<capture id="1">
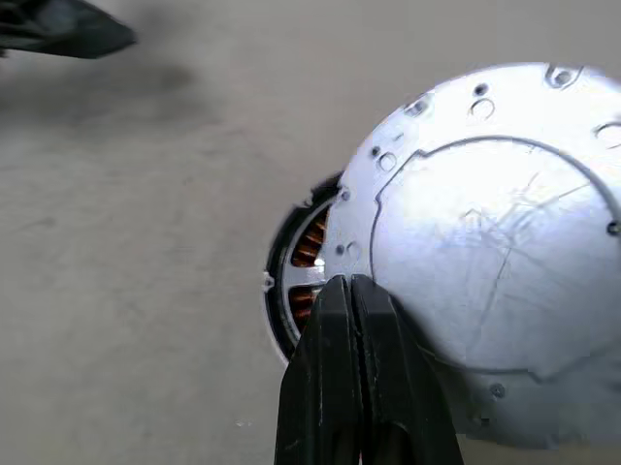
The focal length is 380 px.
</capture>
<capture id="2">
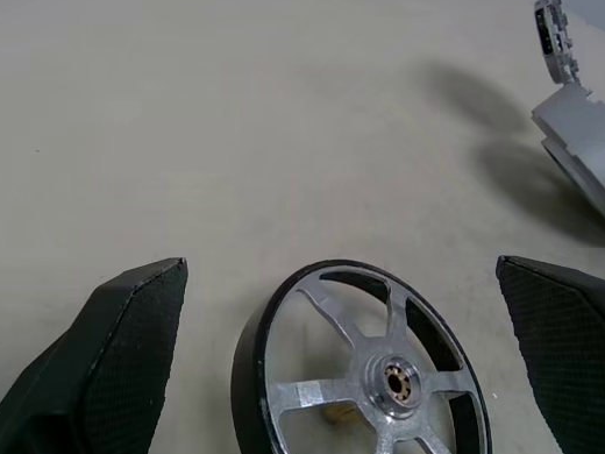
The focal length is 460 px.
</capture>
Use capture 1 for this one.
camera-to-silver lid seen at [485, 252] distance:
8.7 centimeters
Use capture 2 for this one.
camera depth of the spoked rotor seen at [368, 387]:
10.6 centimeters
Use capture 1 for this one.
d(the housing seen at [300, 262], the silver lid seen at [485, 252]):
5.9 centimeters
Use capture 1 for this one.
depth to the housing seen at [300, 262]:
12.7 centimeters
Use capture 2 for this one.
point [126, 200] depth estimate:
15.4 centimeters
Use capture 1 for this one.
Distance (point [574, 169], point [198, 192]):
15.5 centimeters
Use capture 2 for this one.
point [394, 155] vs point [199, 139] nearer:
point [199, 139]
